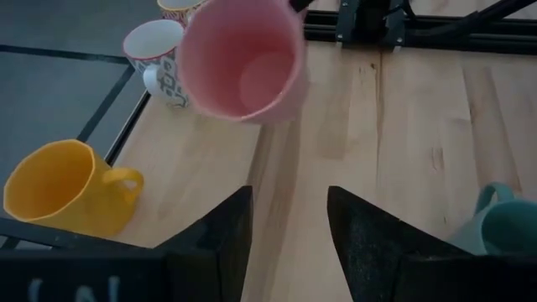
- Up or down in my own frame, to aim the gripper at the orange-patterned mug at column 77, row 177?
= down
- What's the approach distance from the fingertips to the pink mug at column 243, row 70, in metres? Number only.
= 0.151
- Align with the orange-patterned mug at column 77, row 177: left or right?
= left
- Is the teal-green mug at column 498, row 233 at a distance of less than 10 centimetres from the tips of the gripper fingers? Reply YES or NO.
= NO
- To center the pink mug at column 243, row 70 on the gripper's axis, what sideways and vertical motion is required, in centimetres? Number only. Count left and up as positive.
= 3.4, 4.3
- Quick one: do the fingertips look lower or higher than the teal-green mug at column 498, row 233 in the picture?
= higher
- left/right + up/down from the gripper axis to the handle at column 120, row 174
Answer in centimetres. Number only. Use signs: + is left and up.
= 16.5, -5.9
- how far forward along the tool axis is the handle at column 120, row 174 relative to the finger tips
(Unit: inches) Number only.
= 6.1
